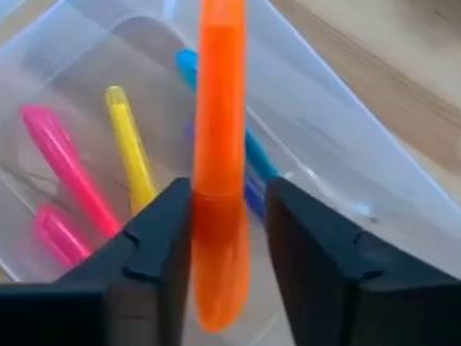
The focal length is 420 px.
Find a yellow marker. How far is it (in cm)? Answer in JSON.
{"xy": [137, 165], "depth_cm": 20.9}
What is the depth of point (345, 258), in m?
0.064
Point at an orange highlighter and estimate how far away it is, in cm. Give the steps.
Location: (220, 244)
Endpoints: (194, 152), (244, 152)
Size in the image = 244 - 194 = 50 px
Actual size ≈ 1.2 cm
Distance from the camera = focal length × actual size / size in the image = 420 × 1.2 / 50 = 10.1 cm
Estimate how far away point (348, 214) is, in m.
0.228
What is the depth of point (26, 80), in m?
0.215
